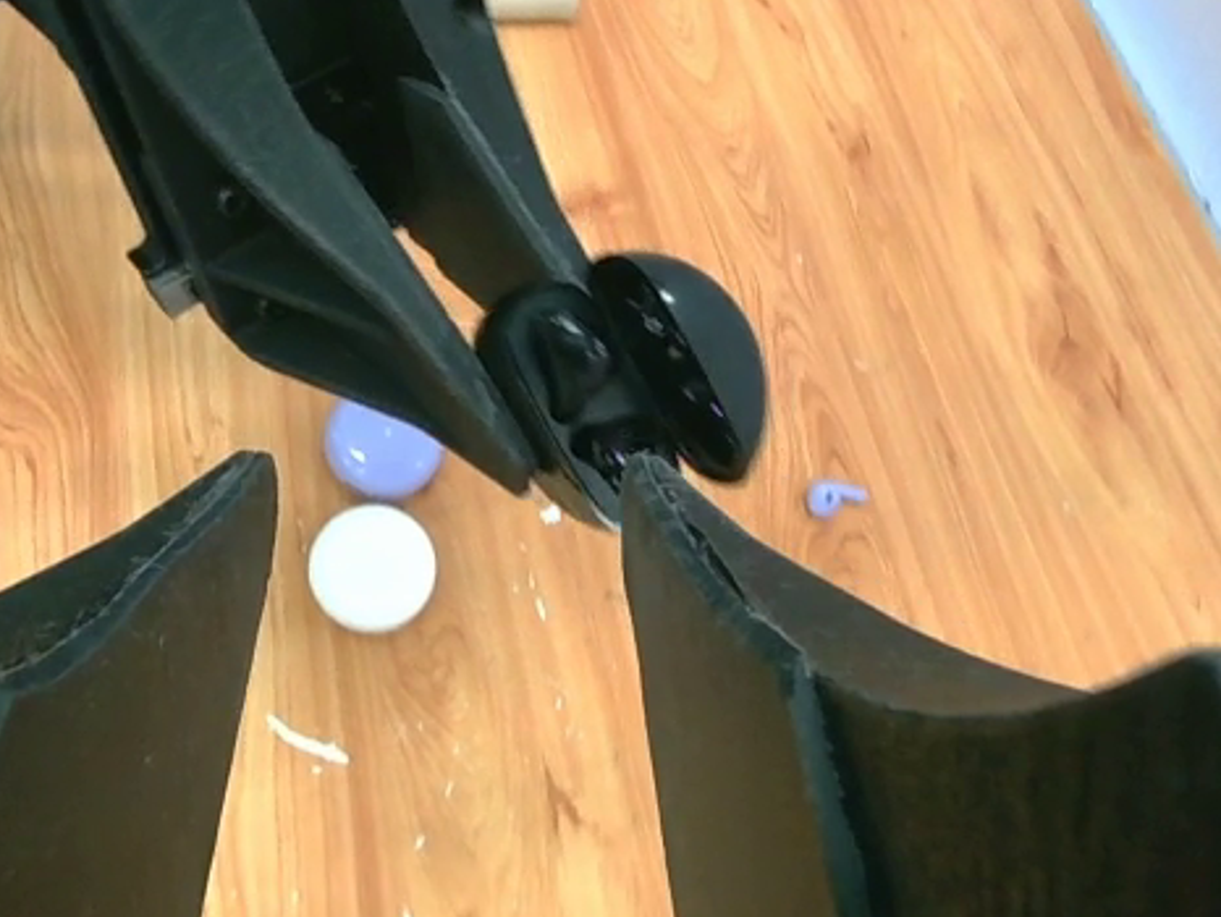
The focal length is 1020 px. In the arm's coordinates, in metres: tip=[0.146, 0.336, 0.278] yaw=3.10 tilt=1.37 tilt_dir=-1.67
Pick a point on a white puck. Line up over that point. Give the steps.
White puck: at (373, 551)
Spot straight below the gripper: (277, 732)
Error right in the image ≈ 0.028 m
Error up in the image ≈ 0.066 m
Image right, in the arm's axes = (cos(yaw), sin(yaw)) = (cos(3.10), sin(3.10)) = (-0.999, 0.042)
Image up, in the arm's axes = (-sin(yaw), cos(yaw)) = (-0.042, -0.999)
Move = error right · image right + error up · image up = 0.028 · (-0.999, 0.042) + 0.066 · (-0.042, -0.999) = (-0.031, -0.065) m
Goal = tip + move = (0.146, 0.336) + (-0.031, -0.065) = (0.115, 0.271) m
Length of the move = √((-0.031)² + (-0.065)²) = 0.072 m
Lined up before moving (within 0.02 m)? 0.072 ≥ 0.02, so no
